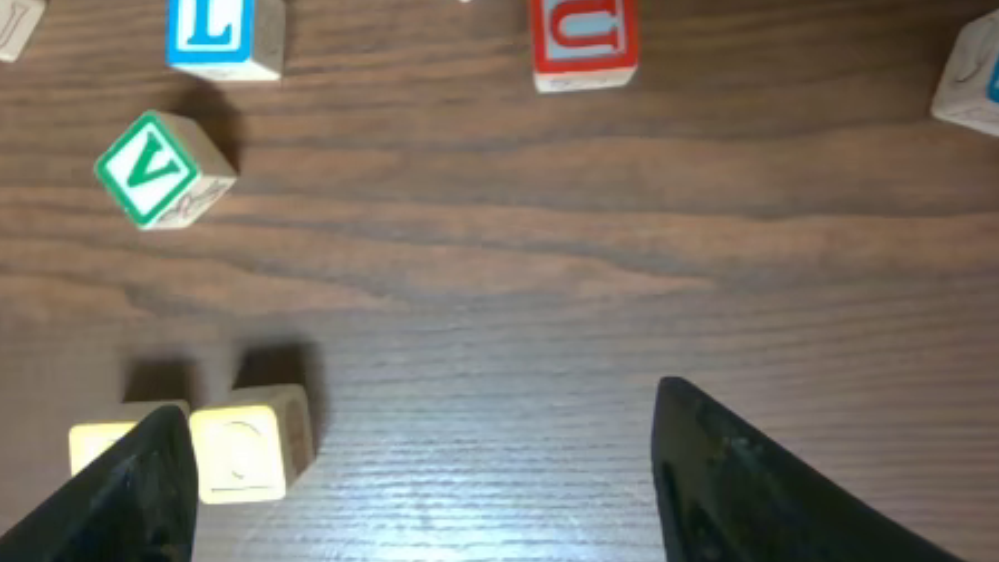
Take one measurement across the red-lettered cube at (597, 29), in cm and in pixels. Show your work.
True size ≈ 3.0 cm
Edge pixels: (534, 34), (636, 26)
Apparent size = √((636 − 534)² + (34 − 26)²) = 102 px
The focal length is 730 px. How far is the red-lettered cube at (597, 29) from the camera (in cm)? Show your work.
Depth = focal length × true size / apparent size = 730 × 3.0 / 102 = 21.5 cm
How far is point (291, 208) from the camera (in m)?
0.262
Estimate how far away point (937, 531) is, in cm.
21.7
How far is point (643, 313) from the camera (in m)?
0.237
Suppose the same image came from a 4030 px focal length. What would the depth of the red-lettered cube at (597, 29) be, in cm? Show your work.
Depth = focal length × true size / apparent size = 4030 × 3.0 / 102 = 118.5 cm
